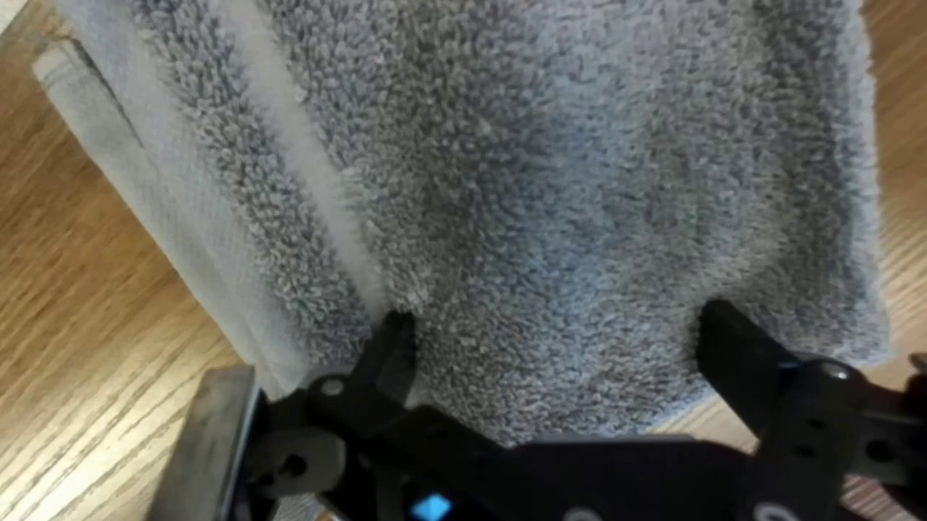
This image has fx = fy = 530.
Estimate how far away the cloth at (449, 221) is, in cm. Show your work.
Real span ~ 19.9 cm
Endpoints: (140, 221), (879, 221)
Apparent span = 879 - 140 = 739 px
Depth = focal length * real span / apparent span = 530 * 19.9 / 739 = 14.3 cm
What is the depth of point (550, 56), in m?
0.128
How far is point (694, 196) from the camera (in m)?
0.146
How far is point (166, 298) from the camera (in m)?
0.155
